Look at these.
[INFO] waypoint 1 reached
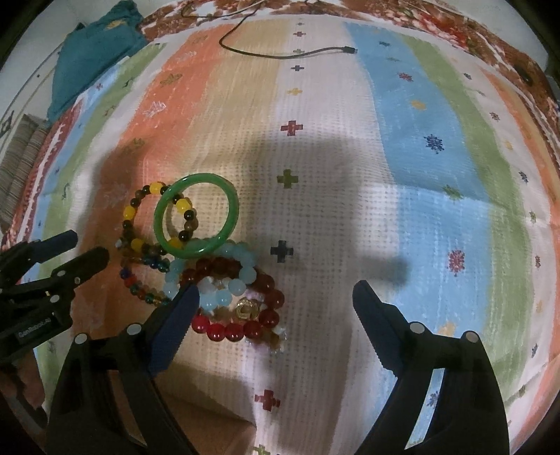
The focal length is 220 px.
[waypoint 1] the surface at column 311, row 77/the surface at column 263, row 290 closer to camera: The surface at column 263, row 290.
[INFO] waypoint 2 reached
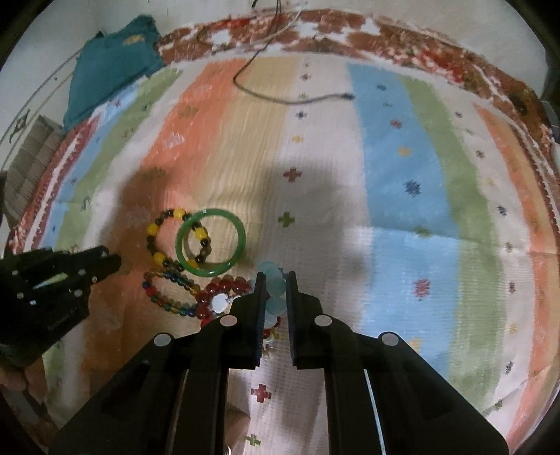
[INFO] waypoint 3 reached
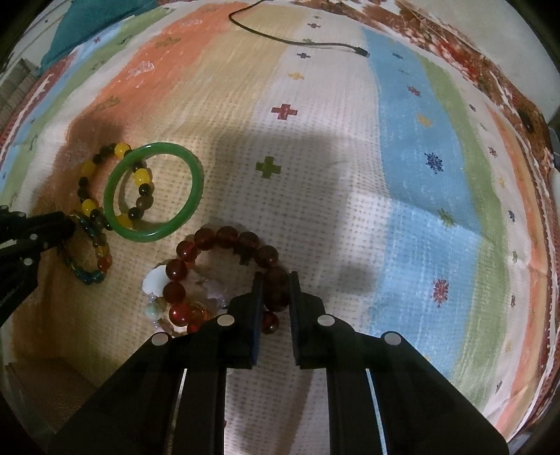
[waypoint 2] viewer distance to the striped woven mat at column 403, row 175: 22.2 cm.
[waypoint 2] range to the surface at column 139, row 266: 20.5 cm.
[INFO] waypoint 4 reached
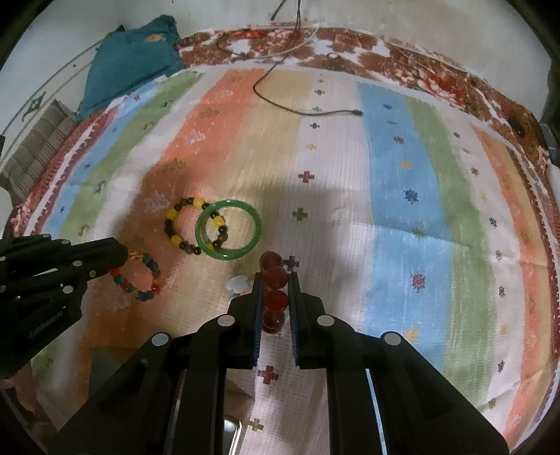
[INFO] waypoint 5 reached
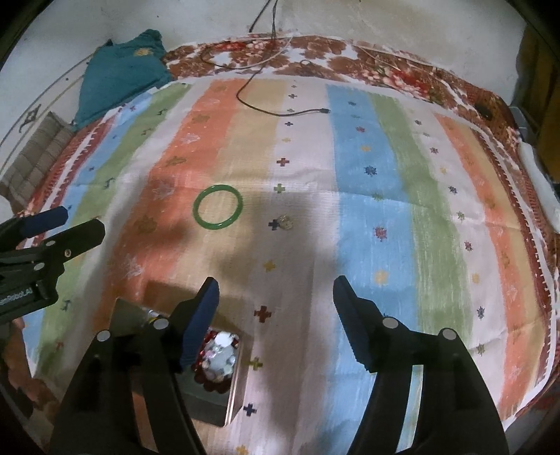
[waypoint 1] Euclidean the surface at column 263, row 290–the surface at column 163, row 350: 8.5 cm.
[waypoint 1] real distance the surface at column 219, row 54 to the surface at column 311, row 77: 16.3 cm.
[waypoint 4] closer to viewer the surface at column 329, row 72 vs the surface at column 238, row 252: The surface at column 238, row 252.
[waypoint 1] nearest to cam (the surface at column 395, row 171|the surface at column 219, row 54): The surface at column 395, row 171.
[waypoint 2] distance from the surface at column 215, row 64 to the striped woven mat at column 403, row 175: 45.8 cm.
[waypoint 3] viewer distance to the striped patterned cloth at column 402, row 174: 14.5 cm.
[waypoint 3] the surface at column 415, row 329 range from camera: 11.5 cm.
